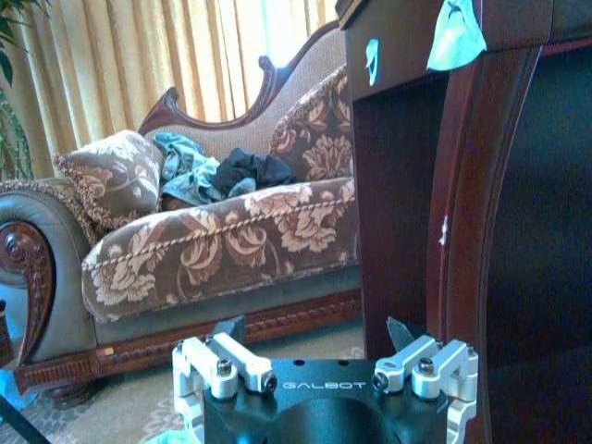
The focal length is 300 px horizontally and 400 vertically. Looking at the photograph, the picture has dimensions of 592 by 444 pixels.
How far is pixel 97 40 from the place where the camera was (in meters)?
2.246

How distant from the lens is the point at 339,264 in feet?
3.350

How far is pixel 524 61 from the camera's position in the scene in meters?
0.298

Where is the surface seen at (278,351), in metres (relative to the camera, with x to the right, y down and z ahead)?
(-0.078, 0.363, 1.170)

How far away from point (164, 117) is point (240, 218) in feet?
3.677

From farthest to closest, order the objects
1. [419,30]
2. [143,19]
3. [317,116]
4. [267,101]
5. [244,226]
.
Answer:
[143,19] → [267,101] → [317,116] → [244,226] → [419,30]

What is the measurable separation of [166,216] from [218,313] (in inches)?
12.31

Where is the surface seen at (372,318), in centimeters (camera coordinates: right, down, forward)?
(18.6, 17.5, 76.1)

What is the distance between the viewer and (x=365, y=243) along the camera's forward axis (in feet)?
2.387

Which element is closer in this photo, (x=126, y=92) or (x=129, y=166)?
(x=129, y=166)

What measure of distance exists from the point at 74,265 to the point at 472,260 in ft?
3.822

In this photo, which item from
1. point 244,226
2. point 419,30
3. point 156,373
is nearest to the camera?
point 419,30

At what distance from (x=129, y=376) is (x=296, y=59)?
156.8 cm

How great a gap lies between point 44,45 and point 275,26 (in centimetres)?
170.7

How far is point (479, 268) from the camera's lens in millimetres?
345

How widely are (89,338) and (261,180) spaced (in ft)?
2.715

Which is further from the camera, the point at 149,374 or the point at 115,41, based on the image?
the point at 115,41

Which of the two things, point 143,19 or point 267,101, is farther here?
point 143,19

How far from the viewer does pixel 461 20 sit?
0.964 feet

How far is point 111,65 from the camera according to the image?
2.278 meters

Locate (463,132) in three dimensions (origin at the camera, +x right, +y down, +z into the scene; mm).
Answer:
(175, -75, 318)

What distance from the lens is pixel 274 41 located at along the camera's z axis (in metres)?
2.360

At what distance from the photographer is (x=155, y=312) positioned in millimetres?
1050
